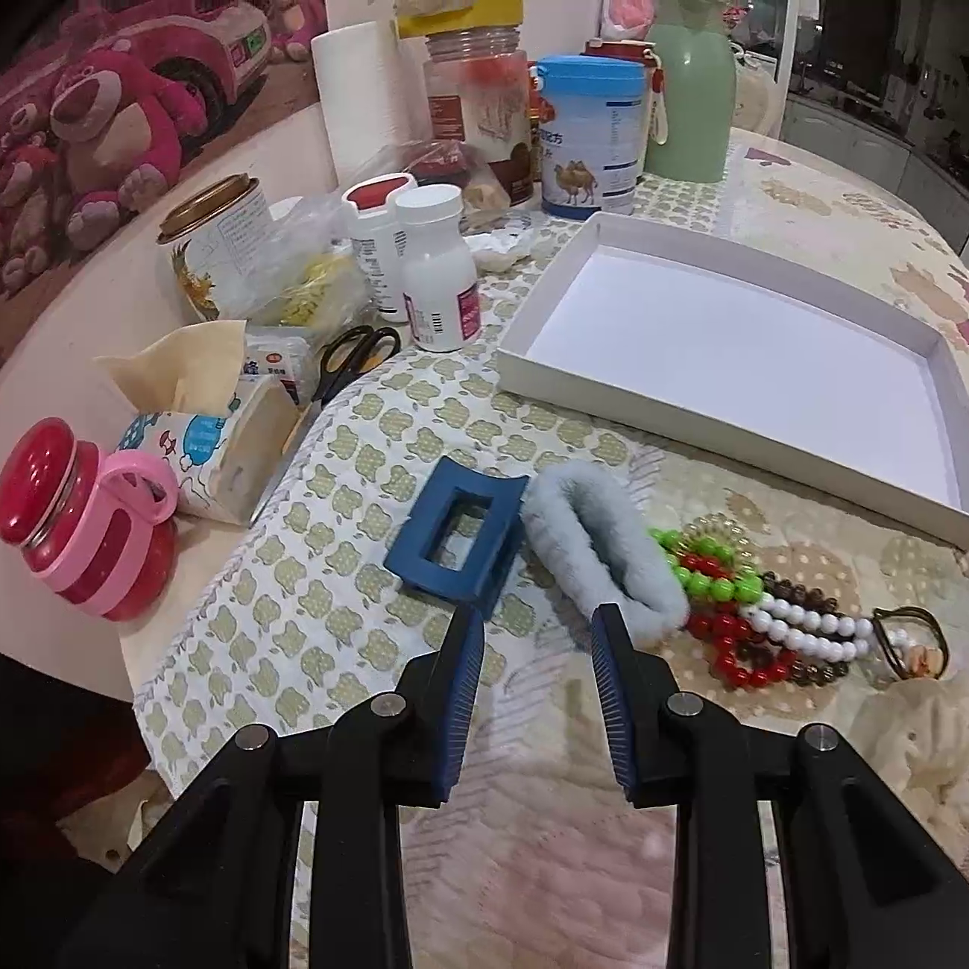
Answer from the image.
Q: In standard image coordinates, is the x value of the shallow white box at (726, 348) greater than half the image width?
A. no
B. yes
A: B. yes
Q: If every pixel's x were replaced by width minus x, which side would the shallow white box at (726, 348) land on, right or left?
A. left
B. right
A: A. left
